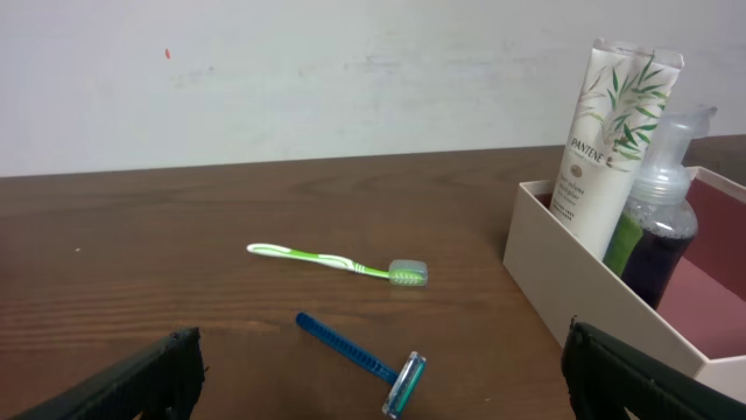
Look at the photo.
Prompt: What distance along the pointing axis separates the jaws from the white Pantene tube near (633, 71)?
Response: 17.8 cm

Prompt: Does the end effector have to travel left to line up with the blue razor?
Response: no

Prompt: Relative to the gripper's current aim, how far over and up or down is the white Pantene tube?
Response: 16.1 cm right, 4.7 cm up

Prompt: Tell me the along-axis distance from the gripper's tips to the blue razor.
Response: 11.0 cm

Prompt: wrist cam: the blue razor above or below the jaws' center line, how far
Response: 14.6 cm down

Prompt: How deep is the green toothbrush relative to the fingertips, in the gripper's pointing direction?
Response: 22.3 cm

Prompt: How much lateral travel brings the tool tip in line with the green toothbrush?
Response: 3.1 cm right

